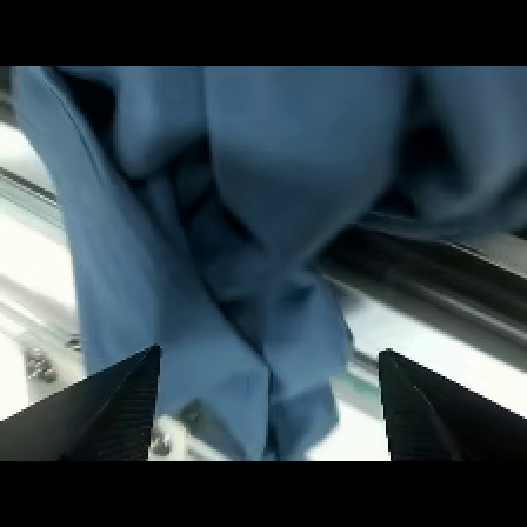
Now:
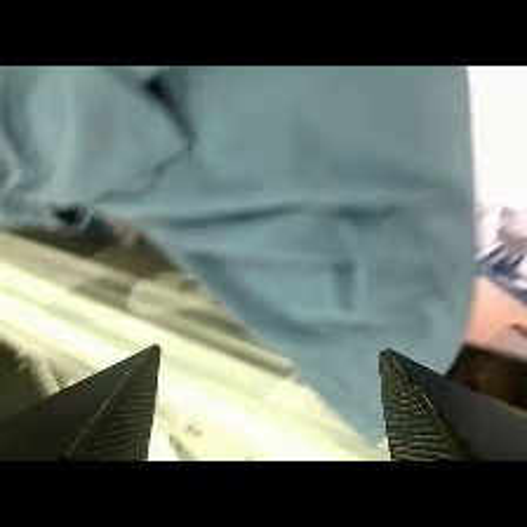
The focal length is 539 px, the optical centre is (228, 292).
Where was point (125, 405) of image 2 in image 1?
on the gripper
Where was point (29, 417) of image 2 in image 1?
on the gripper
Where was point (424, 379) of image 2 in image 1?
on the gripper
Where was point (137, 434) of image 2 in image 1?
on the gripper
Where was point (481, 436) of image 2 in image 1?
on the gripper
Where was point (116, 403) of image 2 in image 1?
on the gripper
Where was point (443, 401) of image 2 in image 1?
on the gripper
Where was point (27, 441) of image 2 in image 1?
on the gripper
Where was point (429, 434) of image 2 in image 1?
on the gripper
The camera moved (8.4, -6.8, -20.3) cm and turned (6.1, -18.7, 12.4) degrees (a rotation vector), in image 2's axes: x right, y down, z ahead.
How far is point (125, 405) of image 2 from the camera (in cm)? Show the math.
Same point in image 1: it moves with the camera, so can't triangulate
Depth by eye: about 14.6 cm
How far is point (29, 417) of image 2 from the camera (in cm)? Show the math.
Same point in image 1: it moves with the camera, so can't triangulate
Depth by eye: about 12.0 cm
